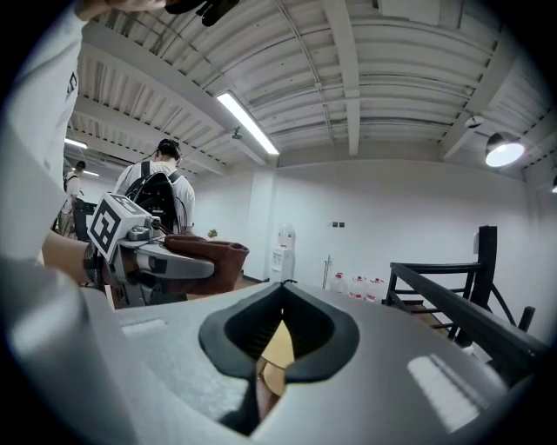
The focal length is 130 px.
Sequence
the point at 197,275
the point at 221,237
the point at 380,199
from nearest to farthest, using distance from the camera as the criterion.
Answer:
1. the point at 197,275
2. the point at 380,199
3. the point at 221,237

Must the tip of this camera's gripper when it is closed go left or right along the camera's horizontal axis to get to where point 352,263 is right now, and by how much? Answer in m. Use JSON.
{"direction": "right", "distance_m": 1.100}

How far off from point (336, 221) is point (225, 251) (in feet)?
6.917

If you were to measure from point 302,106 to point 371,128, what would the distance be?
3.543 ft

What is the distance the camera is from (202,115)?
1227 millimetres

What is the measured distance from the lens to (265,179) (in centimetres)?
257.2

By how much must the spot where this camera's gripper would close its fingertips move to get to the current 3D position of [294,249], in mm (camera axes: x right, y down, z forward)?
(236, 480, 2198)

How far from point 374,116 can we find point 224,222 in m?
3.505

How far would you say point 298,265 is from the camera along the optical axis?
2.243 metres

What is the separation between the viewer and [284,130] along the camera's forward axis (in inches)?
76.08

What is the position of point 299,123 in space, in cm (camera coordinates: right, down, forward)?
(27.5, -146.9, 174.4)

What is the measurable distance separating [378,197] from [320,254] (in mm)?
1295

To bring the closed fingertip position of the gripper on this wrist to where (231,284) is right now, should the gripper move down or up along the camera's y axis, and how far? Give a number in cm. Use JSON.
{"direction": "down", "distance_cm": 3.9}

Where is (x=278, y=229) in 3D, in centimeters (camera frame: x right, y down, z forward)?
(-5.1, 17.1, 229.4)

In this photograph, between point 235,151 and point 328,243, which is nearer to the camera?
point 328,243

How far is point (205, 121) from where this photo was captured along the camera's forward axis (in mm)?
1337

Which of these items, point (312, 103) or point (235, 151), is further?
point (235, 151)

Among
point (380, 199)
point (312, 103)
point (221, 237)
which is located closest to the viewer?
point (312, 103)

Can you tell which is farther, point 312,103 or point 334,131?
point 334,131

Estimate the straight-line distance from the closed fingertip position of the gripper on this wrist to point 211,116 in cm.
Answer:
200.3

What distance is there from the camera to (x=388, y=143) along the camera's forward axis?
1.651 meters

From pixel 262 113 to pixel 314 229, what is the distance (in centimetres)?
199.8

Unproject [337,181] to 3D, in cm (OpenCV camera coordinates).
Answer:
(93.5, -64.5, 207.1)

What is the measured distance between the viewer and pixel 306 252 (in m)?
2.209

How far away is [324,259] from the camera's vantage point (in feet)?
6.777

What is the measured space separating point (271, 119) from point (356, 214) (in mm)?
1964

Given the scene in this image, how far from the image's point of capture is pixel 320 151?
2204 millimetres
